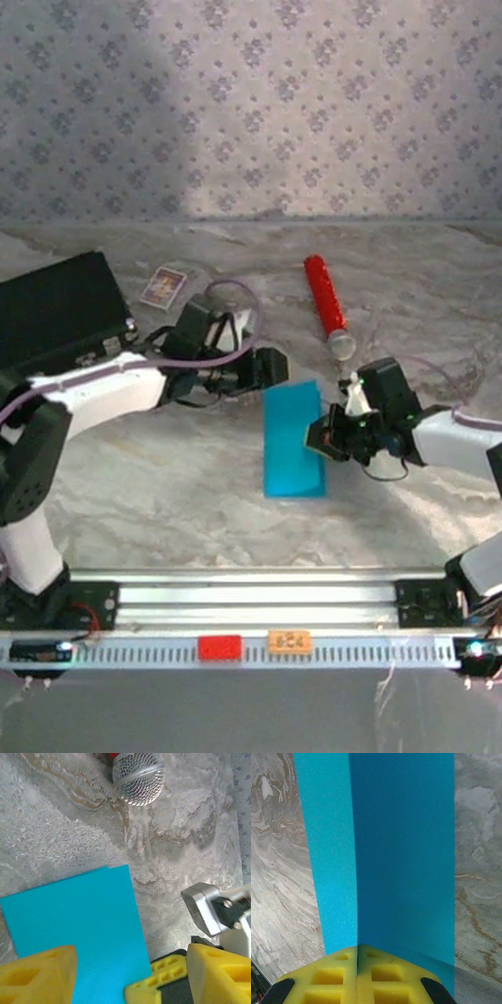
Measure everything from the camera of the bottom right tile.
Query: How far does the hand have to reach forward to get level with the paper seen at column 401, row 847?
Result: 11mm
Query: Relative to my fingertips, how far to the side is the paper seen at column 401, row 847?
Result: Right 18mm
Query: In the wrist-mounted camera's picture, how far above or below the tool's aim does the paper seen at column 401, row 847 appear?
Result: Up 48mm
